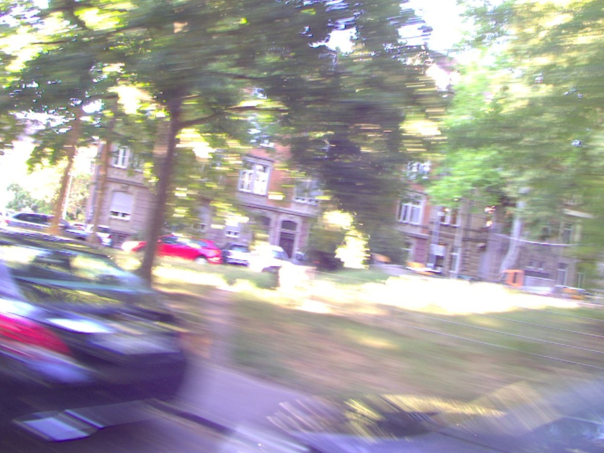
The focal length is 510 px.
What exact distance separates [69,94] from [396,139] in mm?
4366

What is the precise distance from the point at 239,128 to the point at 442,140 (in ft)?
7.91

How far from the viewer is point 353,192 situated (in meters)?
6.65

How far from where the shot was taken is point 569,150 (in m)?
6.17

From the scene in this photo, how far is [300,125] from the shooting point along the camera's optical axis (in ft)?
20.4

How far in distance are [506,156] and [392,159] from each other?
91.7 inches

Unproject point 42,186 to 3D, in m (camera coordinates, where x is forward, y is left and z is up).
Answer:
(78.48, 39.02, 5.82)

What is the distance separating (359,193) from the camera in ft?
21.7

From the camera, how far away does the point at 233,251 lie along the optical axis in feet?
111

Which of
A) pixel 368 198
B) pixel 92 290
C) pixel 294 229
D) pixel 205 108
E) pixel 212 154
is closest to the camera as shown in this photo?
pixel 92 290

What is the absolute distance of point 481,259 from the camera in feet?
149

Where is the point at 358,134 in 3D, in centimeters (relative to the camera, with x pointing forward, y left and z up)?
(748, -83, 129)

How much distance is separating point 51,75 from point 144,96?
3.83 ft

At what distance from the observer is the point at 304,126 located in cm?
618

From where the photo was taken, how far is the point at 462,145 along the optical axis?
5.83 meters

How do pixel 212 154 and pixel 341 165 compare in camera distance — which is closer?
pixel 341 165

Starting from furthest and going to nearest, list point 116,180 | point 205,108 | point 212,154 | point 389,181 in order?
point 116,180, point 212,154, point 389,181, point 205,108

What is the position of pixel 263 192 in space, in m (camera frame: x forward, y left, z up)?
(40.58, 2.98, 2.57)

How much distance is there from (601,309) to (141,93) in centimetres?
837

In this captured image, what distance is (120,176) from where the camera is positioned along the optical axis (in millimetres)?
37658

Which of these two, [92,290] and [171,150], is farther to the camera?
[171,150]

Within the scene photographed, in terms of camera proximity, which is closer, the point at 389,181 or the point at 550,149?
the point at 550,149

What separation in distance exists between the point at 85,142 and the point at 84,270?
20.3 m
